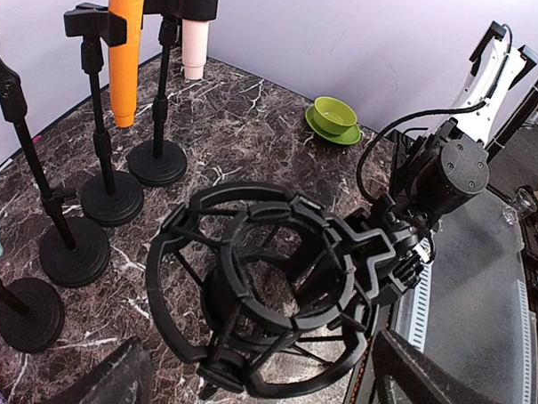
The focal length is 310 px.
Q: Estimate how far the black tripod stand located at <73, 247> sits to the left or right of the gripper tips. In centimeters, please. Round it. Positive means right.
A: -27
Q: If the gripper moves 10 centimeters in the direction it points, is it still short of the black tripod stand located at <73, 247>, or not?
A: Yes
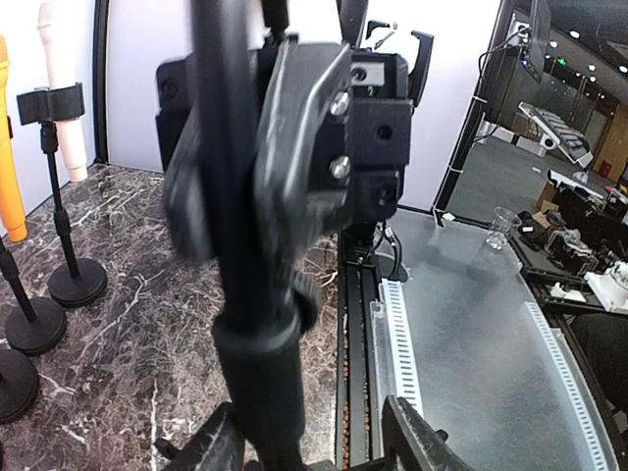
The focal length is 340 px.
Q: Estimate how far the microphone located at <53, 28> sits to the left or right of the gripper tips. In centimeters, please. Round it. Count right as positive.
A: -28
Q: If the gripper moves 50 centimeters in the direction it points, is it still short of the microphone located at <53, 28>, or not?
A: No
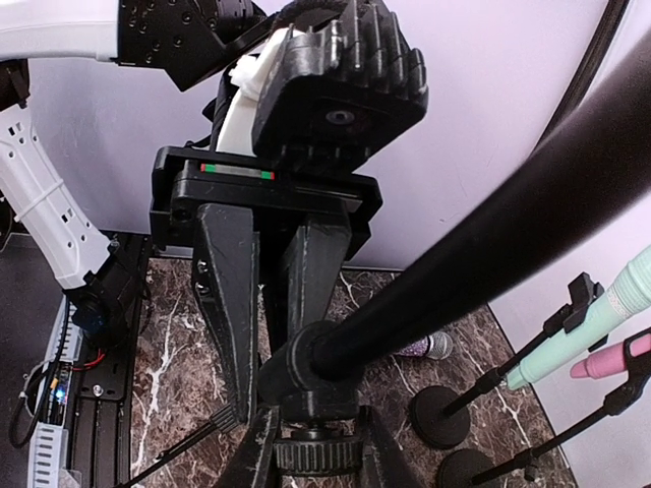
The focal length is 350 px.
Q: Estimate how far the microphone located at <602, 319> sits to the left or right of the gripper tips. In centimeters, please. Round it. Count right as positive.
A: +26
Q: If the gripper moves 20 centimeters in the direction it points, is it still short of the microphone located at <602, 319>, or not?
A: No
